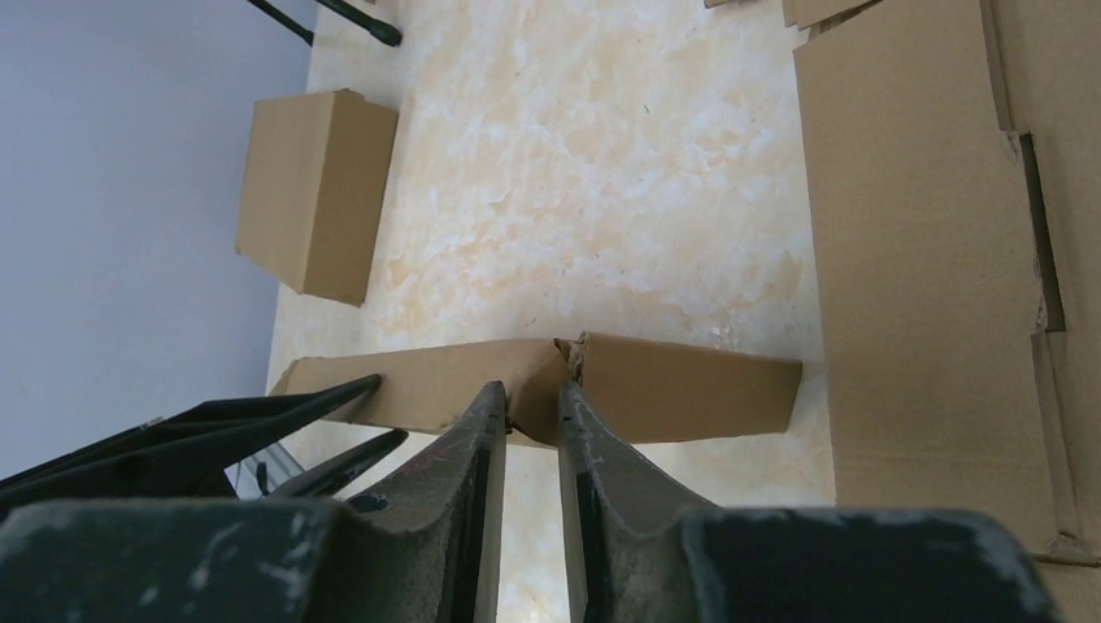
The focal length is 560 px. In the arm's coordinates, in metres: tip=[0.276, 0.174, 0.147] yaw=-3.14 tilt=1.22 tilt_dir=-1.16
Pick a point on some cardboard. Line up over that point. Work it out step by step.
Cardboard: pixel (674, 392)
Spot straight below the gripper: (536, 392)
Offset right in the image ≈ 0.008 m
Offset up in the image ≈ 0.001 m
Image right, in the arm's axes = (cos(yaw), sin(yaw)) = (cos(-3.14), sin(-3.14)) = (-1.000, -0.002)
Image up, in the arm's axes = (-sin(yaw), cos(yaw)) = (0.002, -1.000)
Move = offset right × image right + offset up × image up = 0.008 × (-1.000, -0.002) + 0.001 × (0.002, -1.000) = (-0.008, -0.001) m
Goal = tip + move = (0.276, 0.174) + (-0.008, -0.001) = (0.268, 0.173) m
Distance to move = √((-0.008)² + (-0.001)²) = 0.008 m
Lined up to begin with (within 0.02 m)? 0.008 < 0.02, so yes
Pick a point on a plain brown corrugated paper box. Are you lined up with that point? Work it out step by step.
Plain brown corrugated paper box: pixel (965, 388)
Spot straight below the gripper: (536, 392)
Offset right in the image ≈ 0.076 m
Offset up in the image ≈ 0.002 m
Image right, in the arm's axes = (cos(yaw), sin(yaw)) = (cos(-3.14), sin(-3.14)) = (-1.000, -0.002)
Image up, in the arm's axes = (-sin(yaw), cos(yaw)) = (0.002, -1.000)
Move = offset right × image right + offset up × image up = 0.076 × (-1.000, -0.002) + 0.002 × (0.002, -1.000) = (-0.076, -0.002) m
Goal = tip + move = (0.276, 0.174) + (-0.076, -0.002) = (0.200, 0.172) m
Distance to move = √((-0.076)² + (-0.002)²) = 0.076 m
Lined up (within 0.02 m)? 0.076 ≥ 0.02, so no
